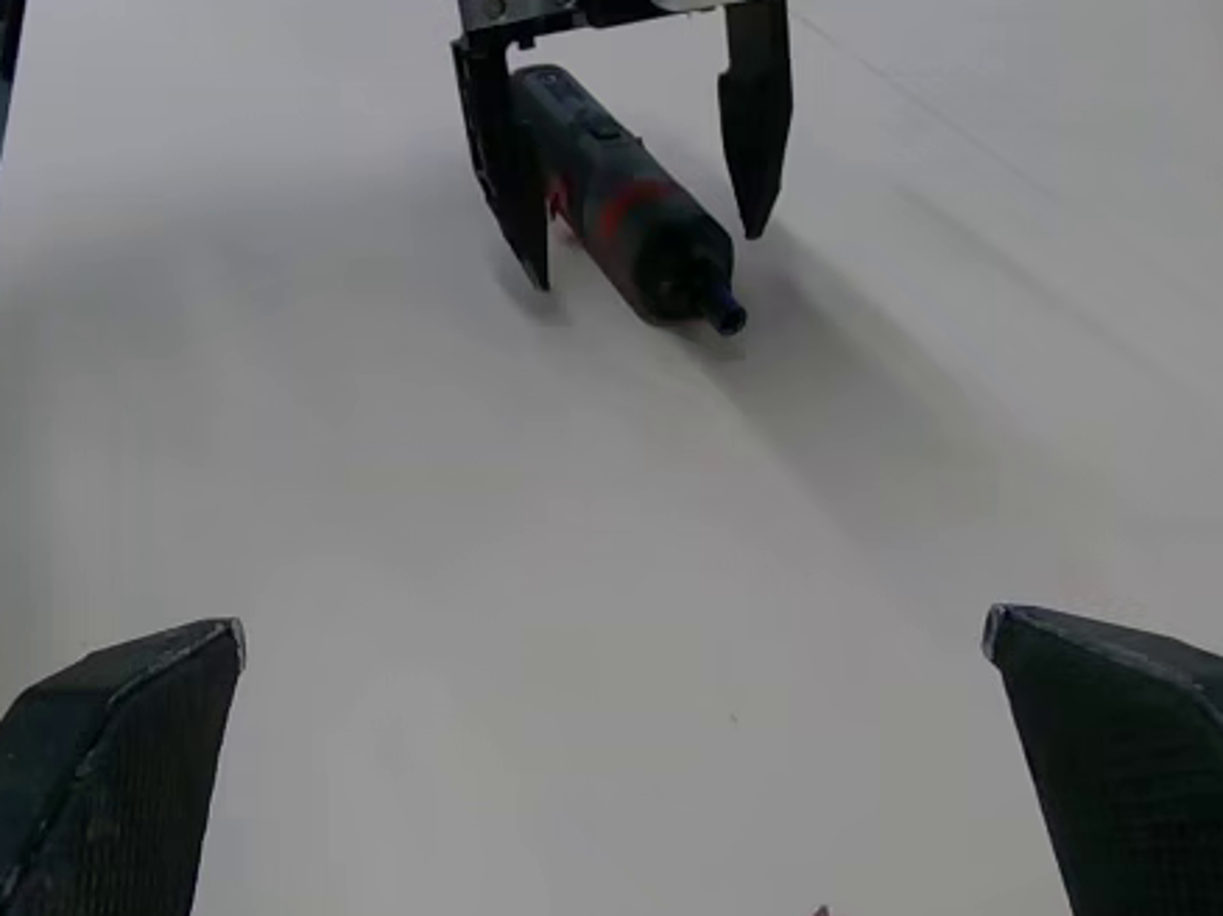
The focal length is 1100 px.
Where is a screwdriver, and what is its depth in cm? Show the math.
Pixel: (626, 205)
Opposite edges: (579, 244), (660, 167)
Size in pixels = √((660 - 579)² + (244 - 167)²) = 112 px
Physical size ≈ 3.5 cm
Distance from the camera = focal length × physical size / size in pixels = 1100 × 3.5 / 112 = 34.4 cm
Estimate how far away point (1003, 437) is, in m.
0.300
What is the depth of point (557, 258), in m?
0.366
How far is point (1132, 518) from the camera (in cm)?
27.5
